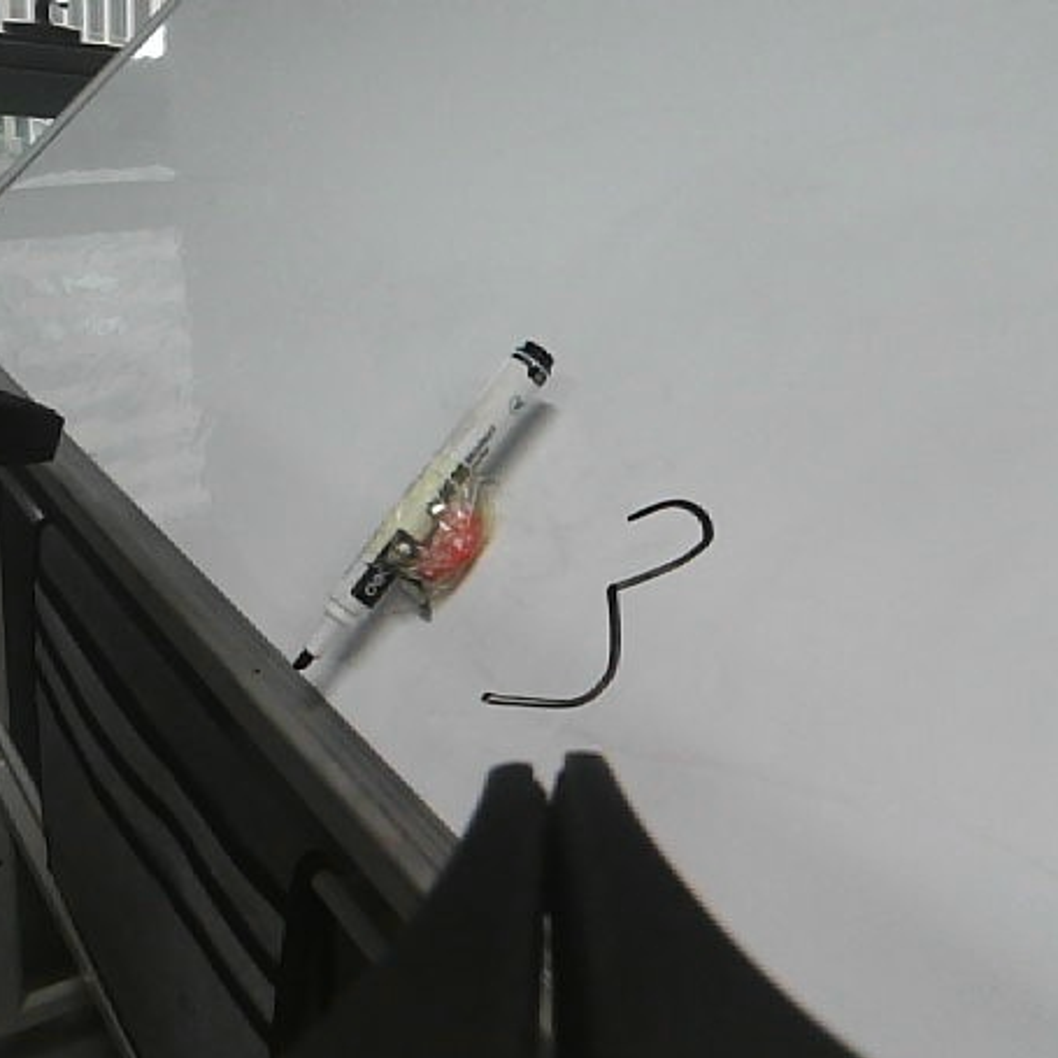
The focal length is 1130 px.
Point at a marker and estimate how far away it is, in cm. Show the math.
Pixel: (482, 431)
Edge pixels: (300, 668), (545, 349)
Size in pixels = √((545 − 300)² + (668 − 349)²) = 402 px
True size ≈ 13.9 cm
Distance from the camera = focal length × true size ÷ size in pixels = 1130 × 13.9 ÷ 402 = 39.1 cm
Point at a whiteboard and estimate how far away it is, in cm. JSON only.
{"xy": [910, 289], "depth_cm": 36.4}
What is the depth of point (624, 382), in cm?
40.8
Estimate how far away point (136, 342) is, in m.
0.612
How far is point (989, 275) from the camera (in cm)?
35.0
